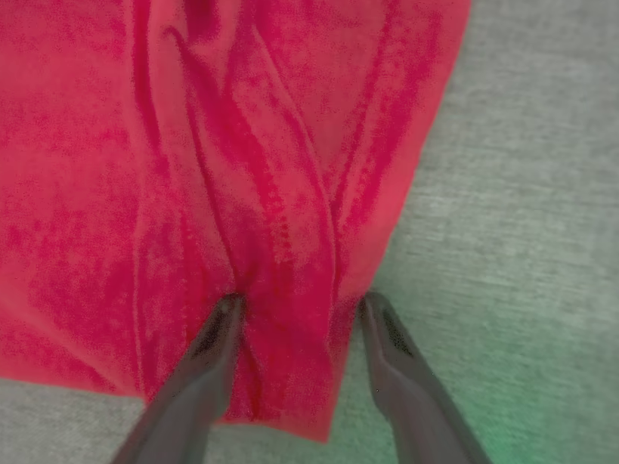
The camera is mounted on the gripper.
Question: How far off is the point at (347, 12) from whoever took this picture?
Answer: around 8.9 cm

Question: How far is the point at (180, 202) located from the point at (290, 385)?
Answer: around 5.6 cm

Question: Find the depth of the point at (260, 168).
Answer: around 9.3 cm

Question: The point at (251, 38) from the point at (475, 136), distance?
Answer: around 5.9 cm

